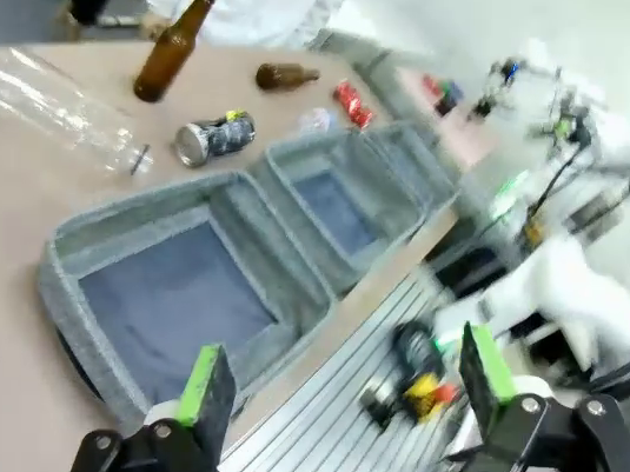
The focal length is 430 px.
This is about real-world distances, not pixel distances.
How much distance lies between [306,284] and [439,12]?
133.77 inches

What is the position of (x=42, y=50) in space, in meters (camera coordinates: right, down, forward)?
(-0.400, -0.271, 0.494)

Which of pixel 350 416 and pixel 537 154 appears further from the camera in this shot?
pixel 537 154

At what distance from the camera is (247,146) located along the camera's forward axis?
698mm

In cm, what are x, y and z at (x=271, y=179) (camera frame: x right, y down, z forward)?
(-5.8, -7.5, 56.3)

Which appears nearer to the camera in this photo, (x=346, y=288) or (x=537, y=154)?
(x=346, y=288)

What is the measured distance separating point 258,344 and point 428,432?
1.795 ft

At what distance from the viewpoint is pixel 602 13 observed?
241.5 cm

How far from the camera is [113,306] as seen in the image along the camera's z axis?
404mm

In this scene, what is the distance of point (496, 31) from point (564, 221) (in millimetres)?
1675

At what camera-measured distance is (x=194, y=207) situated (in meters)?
0.546

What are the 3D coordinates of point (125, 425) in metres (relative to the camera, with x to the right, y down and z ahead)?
(-0.169, 0.169, 0.329)

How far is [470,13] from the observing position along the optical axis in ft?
9.865

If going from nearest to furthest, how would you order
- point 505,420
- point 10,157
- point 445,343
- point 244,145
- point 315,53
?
point 505,420 → point 10,157 → point 244,145 → point 445,343 → point 315,53

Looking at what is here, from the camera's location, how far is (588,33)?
2.533 m

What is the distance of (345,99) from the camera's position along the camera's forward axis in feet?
3.300

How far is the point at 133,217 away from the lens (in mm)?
441

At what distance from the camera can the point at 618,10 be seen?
2323 millimetres

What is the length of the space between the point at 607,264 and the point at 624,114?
1.161m

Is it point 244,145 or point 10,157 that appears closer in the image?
point 10,157

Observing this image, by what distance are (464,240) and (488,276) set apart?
1.754 ft

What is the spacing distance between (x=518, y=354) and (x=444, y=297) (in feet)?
1.016

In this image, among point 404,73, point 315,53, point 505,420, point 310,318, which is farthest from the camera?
point 404,73
